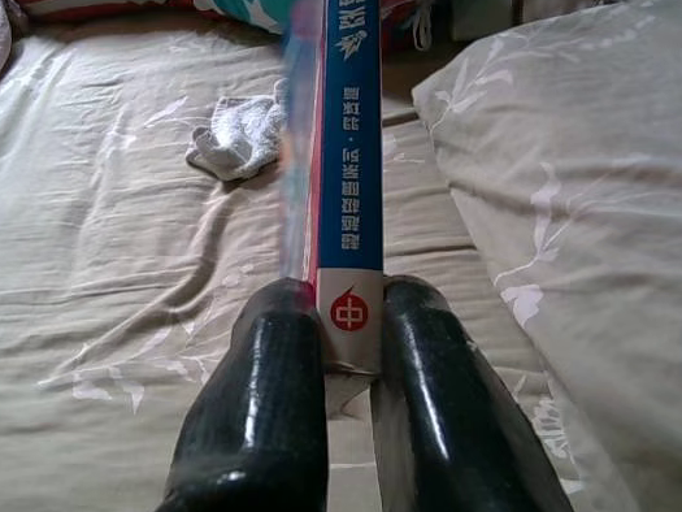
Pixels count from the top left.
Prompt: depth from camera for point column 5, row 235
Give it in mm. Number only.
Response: 570

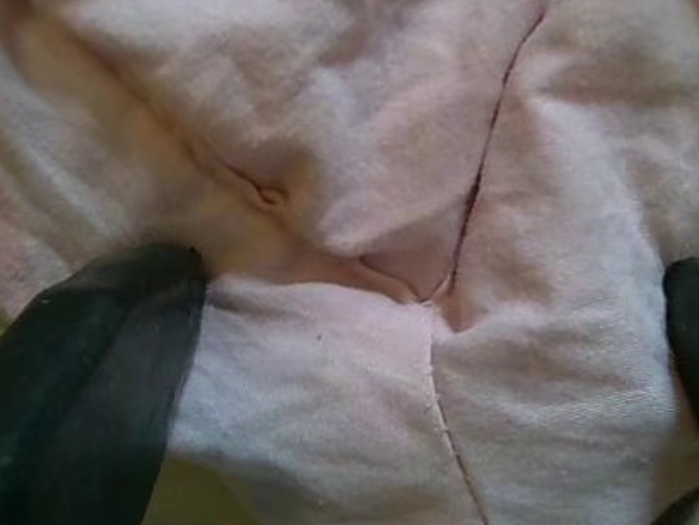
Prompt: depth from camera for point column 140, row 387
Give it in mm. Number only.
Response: 82

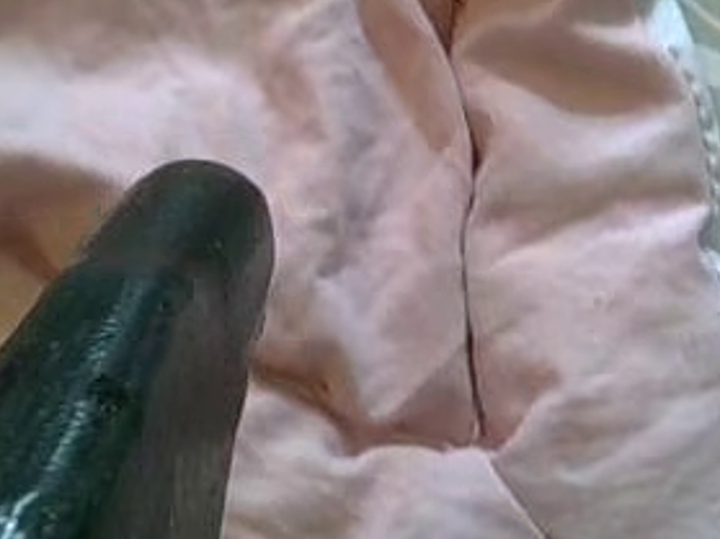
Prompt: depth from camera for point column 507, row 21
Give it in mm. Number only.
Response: 200

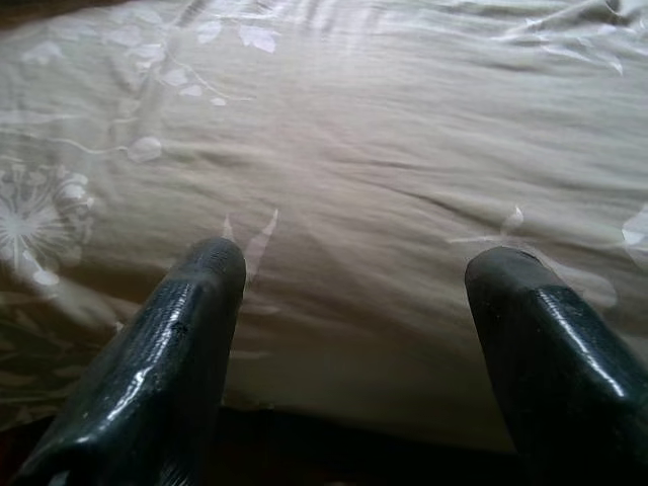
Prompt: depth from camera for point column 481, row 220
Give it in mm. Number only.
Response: 239

